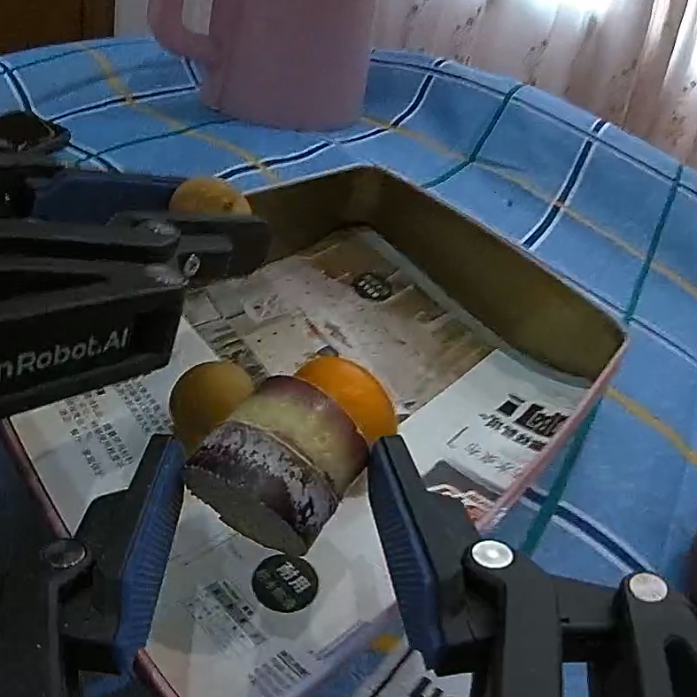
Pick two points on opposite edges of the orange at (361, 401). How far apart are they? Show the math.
True size ≈ 3.5 cm
Edges: (314, 358), (396, 432)
Size in pixels = sqrt((396 - 314)^2 + (432 - 358)^2) = 110 px
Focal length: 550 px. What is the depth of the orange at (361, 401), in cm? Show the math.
Depth = focal length * true size / size in pixels = 550 * 3.5 / 110 = 17.5 cm
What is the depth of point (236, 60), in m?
0.383
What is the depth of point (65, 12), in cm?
90.2
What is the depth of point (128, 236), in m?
0.111
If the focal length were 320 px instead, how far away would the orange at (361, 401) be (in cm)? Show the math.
Depth = focal length * true size / size in pixels = 320 * 3.5 / 110 = 10.2 cm
